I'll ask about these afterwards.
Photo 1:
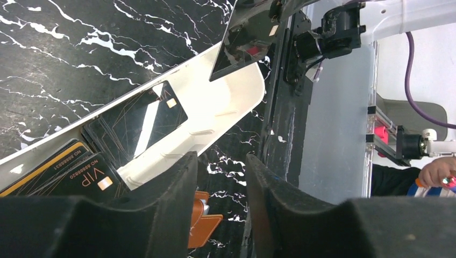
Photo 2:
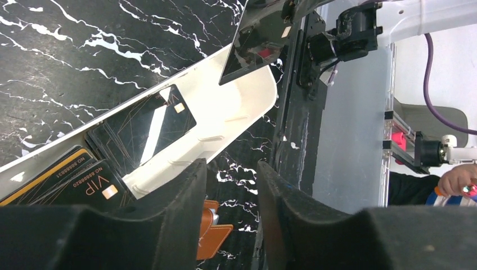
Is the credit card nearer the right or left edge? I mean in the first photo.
left
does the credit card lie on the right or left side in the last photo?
left
